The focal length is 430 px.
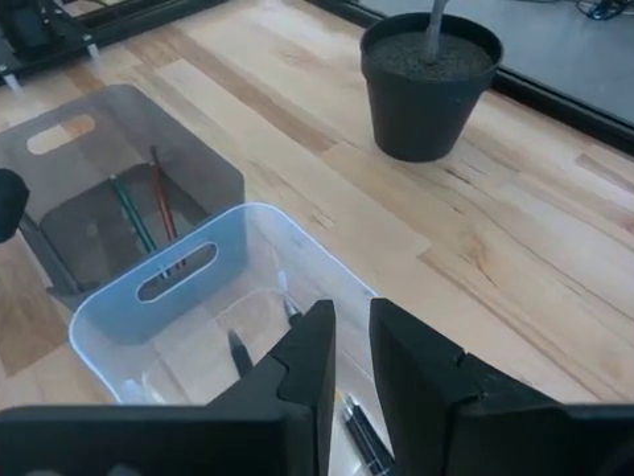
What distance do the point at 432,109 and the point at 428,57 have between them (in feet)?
0.166

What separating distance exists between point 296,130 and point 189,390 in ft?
0.939

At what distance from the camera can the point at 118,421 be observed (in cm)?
3.5

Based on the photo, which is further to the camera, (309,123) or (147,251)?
(309,123)

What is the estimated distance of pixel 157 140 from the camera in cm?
39.1

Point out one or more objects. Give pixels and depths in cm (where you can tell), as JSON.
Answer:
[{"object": "grey bin", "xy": [86, 146], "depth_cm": 38.7}, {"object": "clear bin", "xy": [173, 286]}]

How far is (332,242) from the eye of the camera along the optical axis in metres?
0.363

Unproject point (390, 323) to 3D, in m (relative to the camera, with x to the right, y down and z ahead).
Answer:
(0.015, 0.018, 0.090)

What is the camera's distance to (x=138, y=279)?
25.4 cm

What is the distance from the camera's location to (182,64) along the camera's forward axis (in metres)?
0.555

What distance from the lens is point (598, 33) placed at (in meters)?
2.362

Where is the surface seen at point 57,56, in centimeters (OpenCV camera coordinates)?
(-33.5, -23.4, 54.5)

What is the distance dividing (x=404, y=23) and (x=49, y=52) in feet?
1.470

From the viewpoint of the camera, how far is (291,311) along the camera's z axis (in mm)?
314

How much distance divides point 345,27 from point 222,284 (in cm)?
44.8

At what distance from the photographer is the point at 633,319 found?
311mm

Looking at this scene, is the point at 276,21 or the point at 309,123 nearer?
the point at 309,123

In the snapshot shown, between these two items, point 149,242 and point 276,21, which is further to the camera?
point 276,21
